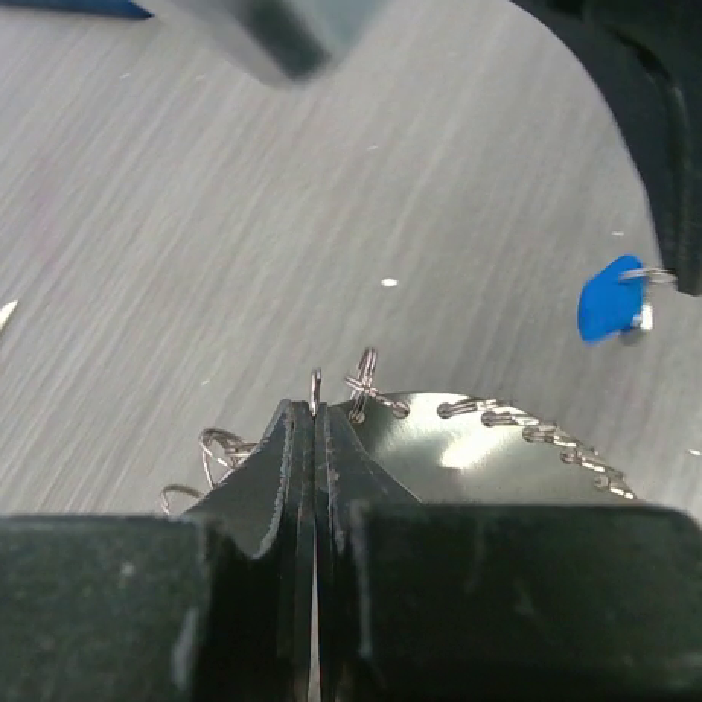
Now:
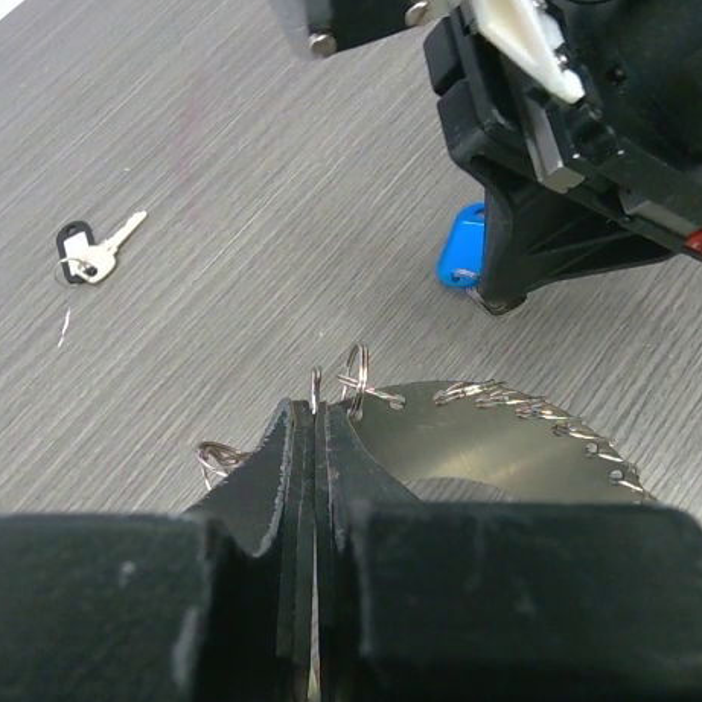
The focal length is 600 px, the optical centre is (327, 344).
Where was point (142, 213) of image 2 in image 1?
[12, 303]
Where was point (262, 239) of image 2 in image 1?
[133, 302]
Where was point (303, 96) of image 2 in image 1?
[146, 152]
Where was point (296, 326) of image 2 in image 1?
[180, 380]
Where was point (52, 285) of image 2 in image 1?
out of view
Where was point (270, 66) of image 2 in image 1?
[109, 129]
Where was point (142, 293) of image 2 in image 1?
[25, 384]
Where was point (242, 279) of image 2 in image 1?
[121, 346]
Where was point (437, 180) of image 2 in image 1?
[287, 204]
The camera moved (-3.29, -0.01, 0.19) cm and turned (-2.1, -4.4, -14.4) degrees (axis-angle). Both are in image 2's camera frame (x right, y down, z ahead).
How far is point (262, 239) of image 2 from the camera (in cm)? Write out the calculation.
Same point in image 1: (133, 302)
Lens distortion: small
Without the rotation = (133, 302) rotated by (2.1, 4.4, 14.4) degrees = (200, 241)
Disparity in x = 200 - 262 = -62 px
Pixels from centre = 200 - 327 = -127 px
Depth = (focal length * move right - pixels from centre * move ahead) / disparity = (600 * (-3.29) - (-127) * 0.19) / (-62) = (-1974 - (-24.13)) / (-62) = -1949.87 / (-62) = 31.4 cm
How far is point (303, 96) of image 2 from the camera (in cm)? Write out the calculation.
Same point in image 1: (146, 152)
Lens distortion: small
Without the rotation = (146, 152) rotated by (2.1, 4.4, 14.4) degrees = (248, 98)
Disparity in x = 248 - 303 = -55 px
Pixels from centre = 248 - 327 = -79 px
Depth = (focal length * move right - pixels from centre * move ahead) / disparity = (600 * (-3.29) - (-79) * 0.19) / (-55) = (-1974 - (-15.01)) / (-55) = -1958.99 / (-55) = 35.6 cm
